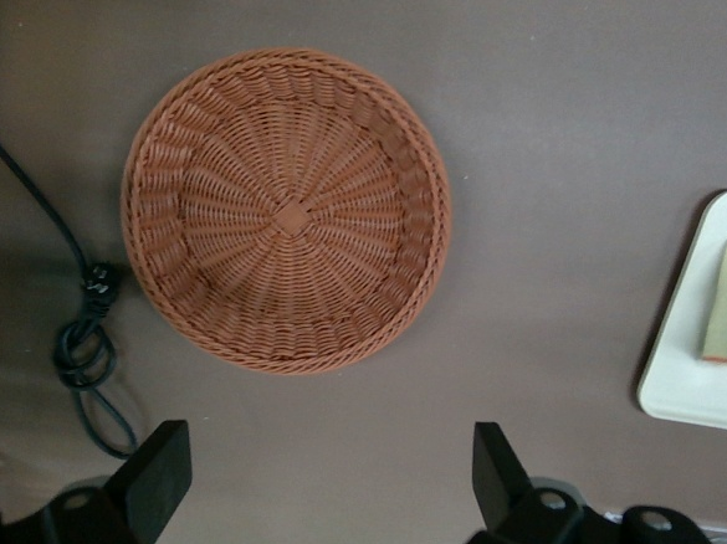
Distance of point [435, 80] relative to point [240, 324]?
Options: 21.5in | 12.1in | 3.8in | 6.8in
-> 12.1in
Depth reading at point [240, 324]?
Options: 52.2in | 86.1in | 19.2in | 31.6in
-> 19.2in
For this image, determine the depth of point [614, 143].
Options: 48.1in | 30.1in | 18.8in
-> 18.8in
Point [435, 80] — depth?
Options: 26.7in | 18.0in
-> 18.0in
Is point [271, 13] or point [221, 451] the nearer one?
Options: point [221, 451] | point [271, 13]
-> point [271, 13]
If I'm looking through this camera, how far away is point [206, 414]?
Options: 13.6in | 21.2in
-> 21.2in
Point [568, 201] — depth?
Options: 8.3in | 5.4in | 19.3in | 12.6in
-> 19.3in
